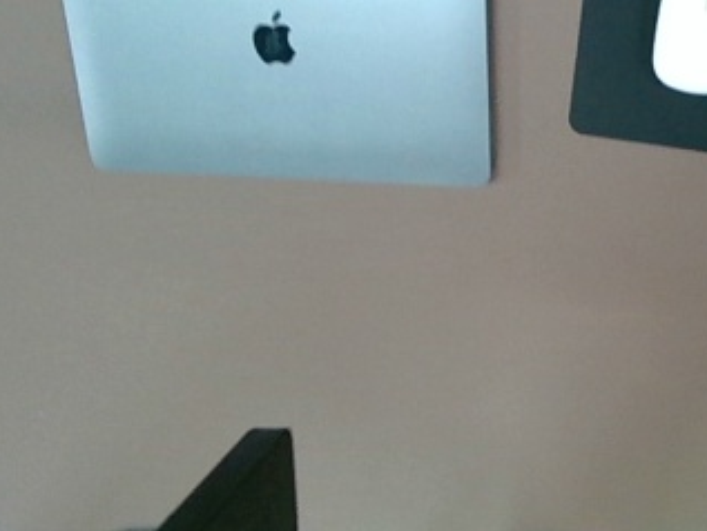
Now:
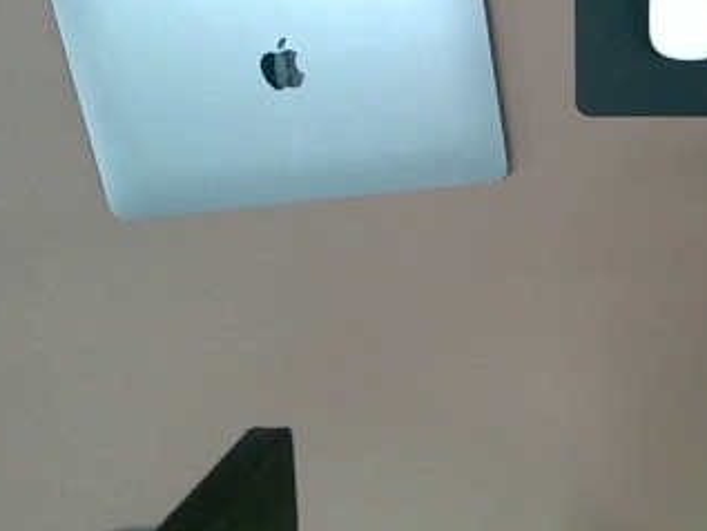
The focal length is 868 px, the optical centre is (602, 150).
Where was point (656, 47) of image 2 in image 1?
[659, 75]
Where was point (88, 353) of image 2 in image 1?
[55, 295]
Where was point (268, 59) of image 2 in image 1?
[261, 31]
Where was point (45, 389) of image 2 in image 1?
[11, 323]
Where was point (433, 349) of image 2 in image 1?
[395, 343]
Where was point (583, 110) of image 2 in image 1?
[576, 127]
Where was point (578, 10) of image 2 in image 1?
[584, 23]
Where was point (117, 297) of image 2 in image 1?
[89, 245]
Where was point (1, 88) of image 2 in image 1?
out of view
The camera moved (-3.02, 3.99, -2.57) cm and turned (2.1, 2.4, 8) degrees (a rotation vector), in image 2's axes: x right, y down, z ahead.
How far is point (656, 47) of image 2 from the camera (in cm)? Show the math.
Same point in image 1: (659, 75)
Lens distortion: small
With the camera's turn undone = (659, 75) rotated by (-2.1, -2.4, -8) degrees = (614, 102)
Parallax in y = 102 - 47 = 55 px
Pixels from centre = 102 - 150 = -48 px
Depth = (focal length * move down - pixels from centre * move ahead) / parallax = (868 * 3.99 - (-48) * (-2.57)) / 55 = (3463.32 - 123.36) / 55 = 3339.96 / 55 = 60.7 cm
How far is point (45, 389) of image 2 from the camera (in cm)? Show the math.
Same point in image 1: (11, 323)
Lens distortion: too large to triangulate
Depth by eye: about 69.6 cm
